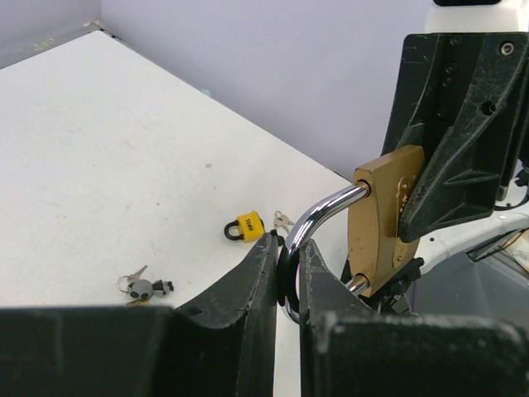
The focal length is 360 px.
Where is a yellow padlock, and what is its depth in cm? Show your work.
Position in the image: (247, 223)
Edge pixels: (224, 235), (263, 222)
Size in pixels = sqrt((263 - 224)**2 + (235 - 222)**2) = 41 px
Real size ~ 6.8 cm
Distance from the camera = focal length * real size / size in pixels = 360 * 6.8 / 41 = 59.7 cm
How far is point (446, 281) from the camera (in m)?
0.775
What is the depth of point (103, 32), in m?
0.802
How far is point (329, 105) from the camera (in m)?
0.787
